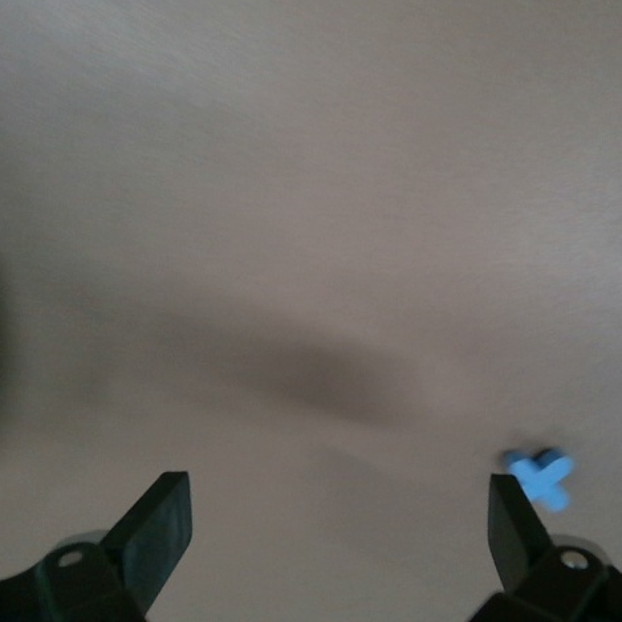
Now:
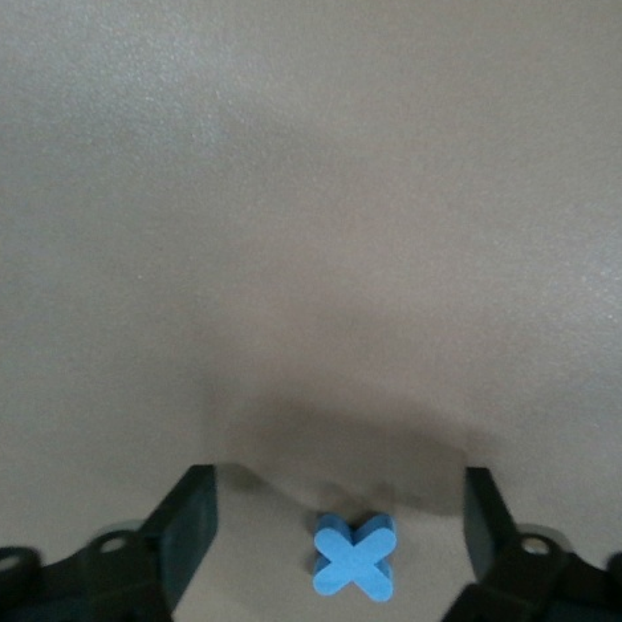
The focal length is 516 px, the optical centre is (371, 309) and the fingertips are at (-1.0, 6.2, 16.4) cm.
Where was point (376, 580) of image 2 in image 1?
[556, 495]
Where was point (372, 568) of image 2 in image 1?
[552, 486]
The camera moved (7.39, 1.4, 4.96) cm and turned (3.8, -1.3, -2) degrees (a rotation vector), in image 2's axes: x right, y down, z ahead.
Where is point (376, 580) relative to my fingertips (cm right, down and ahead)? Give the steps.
In image 1: (556, 495)
Lens distortion: small
With the camera's turn undone = (556, 495) rotated by (-3.8, 1.3, 2) degrees = (567, 543)
Disparity in x = 567 - 376 = 191 px
Pixels from centre = 567 - 371 = 196 px
Depth = (focal length * move right - pixels from centre * move ahead) / disparity = (516 * 7.39 - 196 * 4.96) / 191 = (3813.24 - 972.16) / 191 = 2841.08 / 191 = 14.9 cm
Right of the camera = (x - centre x) * depth / focal length = (376 - 371) * 14.9 / 516 = 0.1 cm
Down from the camera = (y - centre y) * depth / focal length = (580 - 309) * 14.9 / 516 = 7.8 cm
From the fingertips = (right, down, depth) - fingertips = (0.1, 7.8, 14.9) - (-1.0, 6.2, 16.4) = (1.1, 1.6, -1.5) cm
If I closed now, would that point be between the fingertips? maybe
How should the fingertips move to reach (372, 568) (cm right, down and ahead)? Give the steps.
In image 1: (552, 486)
Lens distortion: small
With the camera's turn undone = (552, 486) rotated by (-3.8, 1.3, 2) degrees = (563, 534)
Disparity in x = 563 - 372 = 191 px
Pixels from centre = 563 - 371 = 192 px
Depth = (focal length * move right - pixels from centre * move ahead) / disparity = (516 * 7.39 - 192 * 4.96) / 191 = (3813.24 - 952.32) / 191 = 2860.92 / 191 = 15.0 cm
Right of the camera = (x - centre x) * depth / focal length = (372 - 371) * 15.0 / 516 = 0.0 cm
Down from the camera = (y - centre y) * depth / focal length = (568 - 309) * 15.0 / 516 = 7.5 cm
From the fingertips = (right, down, depth) - fingertips = (0.0, 7.5, 15.0) - (-1.0, 6.2, 16.4) = (1.0, 1.3, -1.4) cm
If I closed now, would that point be between the fingertips? maybe
